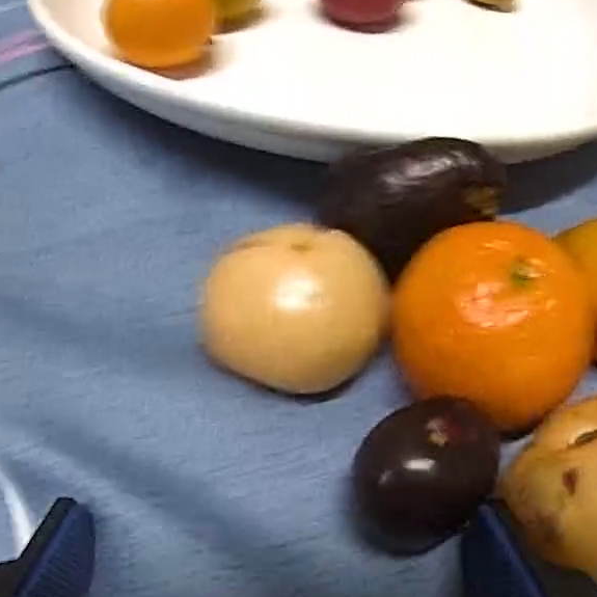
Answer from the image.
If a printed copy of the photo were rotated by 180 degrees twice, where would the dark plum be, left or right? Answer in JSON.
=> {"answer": "right"}
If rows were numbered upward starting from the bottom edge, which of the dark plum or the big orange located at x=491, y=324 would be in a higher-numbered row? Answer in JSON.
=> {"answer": "the big orange"}
